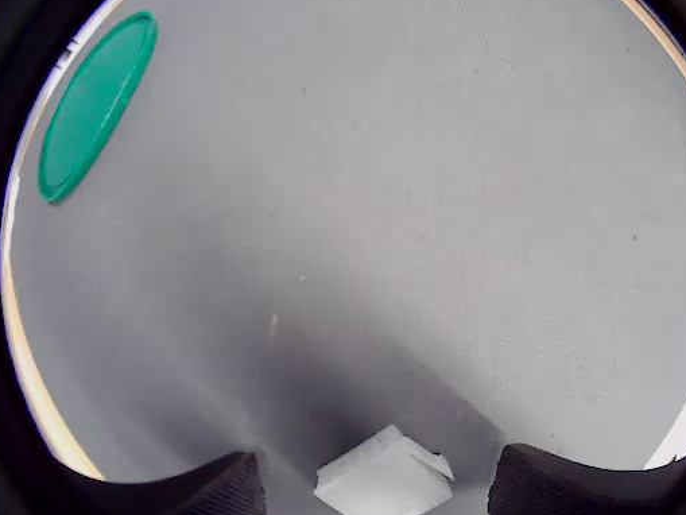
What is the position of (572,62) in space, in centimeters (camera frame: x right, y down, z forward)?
(6.6, -5.9, 7.5)

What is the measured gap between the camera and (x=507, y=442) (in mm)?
76

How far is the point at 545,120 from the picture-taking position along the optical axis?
0.249ft

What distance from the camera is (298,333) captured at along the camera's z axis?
0.080m

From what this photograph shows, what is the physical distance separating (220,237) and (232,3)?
78 mm

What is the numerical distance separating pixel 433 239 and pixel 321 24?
6.3 cm

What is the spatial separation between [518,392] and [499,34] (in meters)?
0.094

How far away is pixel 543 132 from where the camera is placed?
0.076m

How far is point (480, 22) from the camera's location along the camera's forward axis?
0.254 feet

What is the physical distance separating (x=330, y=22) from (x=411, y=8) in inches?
0.89

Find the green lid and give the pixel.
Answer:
[99, 101]

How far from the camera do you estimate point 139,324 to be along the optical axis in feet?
0.273

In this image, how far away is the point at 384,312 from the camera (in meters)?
0.079

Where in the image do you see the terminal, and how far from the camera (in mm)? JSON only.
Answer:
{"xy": [384, 479], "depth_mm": 70}

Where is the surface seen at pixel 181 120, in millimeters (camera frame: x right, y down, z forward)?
(-44, -36, 83)

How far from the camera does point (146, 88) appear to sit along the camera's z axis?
0.278 ft
